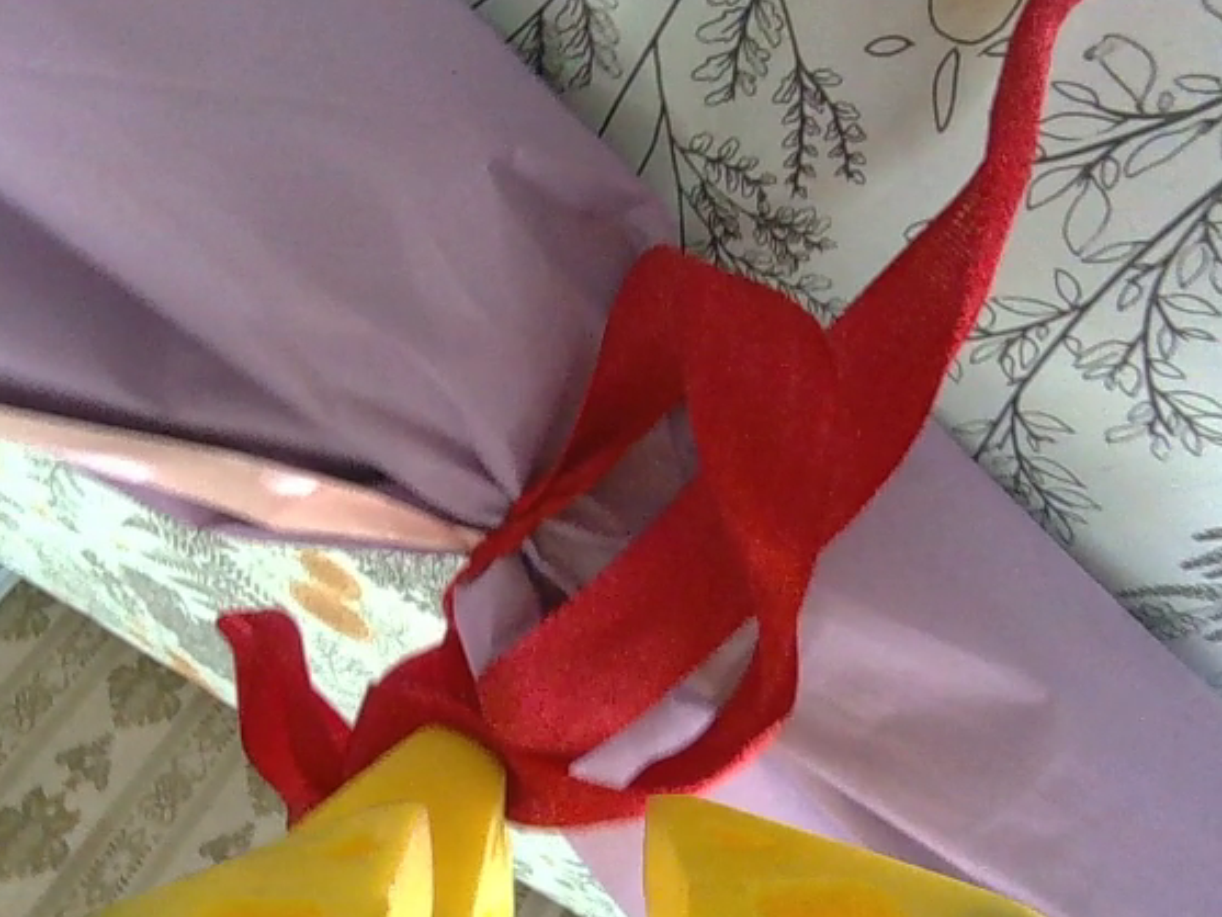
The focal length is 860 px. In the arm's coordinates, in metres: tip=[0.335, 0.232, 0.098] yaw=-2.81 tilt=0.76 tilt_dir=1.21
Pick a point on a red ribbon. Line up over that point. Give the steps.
Red ribbon: at (808, 413)
Where the gripper would land: (688, 569)
Offset right in the image ~ 0.006 m
Offset up in the image ~ 0.019 m
Image right, in the arm's axes = (cos(yaw), sin(yaw)) = (cos(-2.81), sin(-2.81)) = (-0.946, -0.326)
Image up, in the arm's axes = (-sin(yaw), cos(yaw)) = (0.326, -0.946)
Move = offset right * image right + offset up * image up = 0.006 * (-0.946, -0.326) + 0.019 * (0.326, -0.946) = (0.001, -0.020) m
Target = tip + move = (0.335, 0.232) + (0.001, -0.020) = (0.336, 0.212) m
Length of the move = sqrt(0.001**2 + (-0.020)**2) = 0.02002 m
Lined up before moving (within 0.02 m)? 0.02002 >= 0.02, so no
